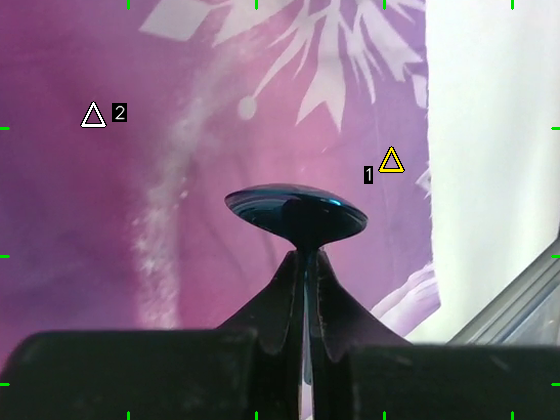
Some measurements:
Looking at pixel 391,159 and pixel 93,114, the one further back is pixel 391,159.
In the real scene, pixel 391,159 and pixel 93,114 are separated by 16 cm, point to point.
